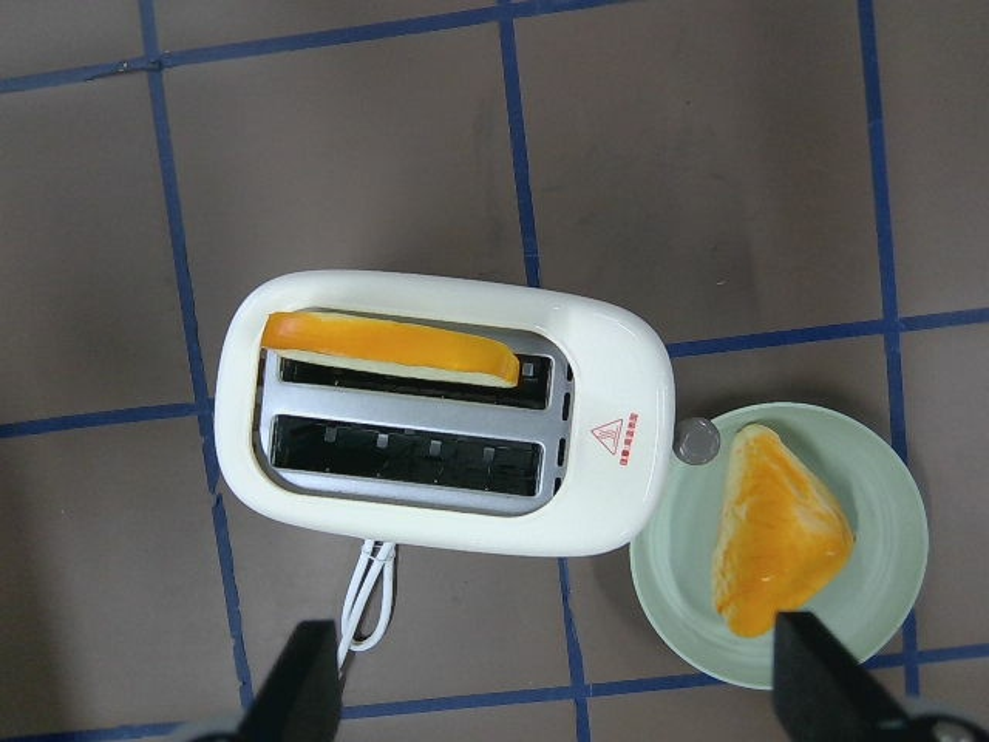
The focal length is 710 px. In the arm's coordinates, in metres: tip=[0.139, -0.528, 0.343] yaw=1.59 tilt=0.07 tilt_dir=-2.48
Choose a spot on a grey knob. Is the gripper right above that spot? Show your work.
Grey knob: pixel (696, 442)
Going straight down, the gripper lands at: (542, 480)
Offset right in the picture ≈ 0.077 m
Offset up in the picture ≈ 0.015 m
Picture right, in the arm's axes = (cos(yaw), sin(yaw)) = (cos(1.59), sin(1.59)) = (-0.019, 1.000)
Picture up, in the arm's axes = (-sin(yaw), cos(yaw)) = (-1.000, -0.019)
Move = offset right × picture right + offset up × picture up = 0.077 × (-0.019, 1.000) + 0.015 × (-1.000, -0.019) = (-0.016, 0.077) m
New position = tip + move = (0.139, -0.528) + (-0.016, 0.077) = (0.123, -0.451) m
Length of the move = √((-0.016)² + 0.077²) = 0.079 m
Lined up (within 0.02 m)? 0.079 ≥ 0.02, so no
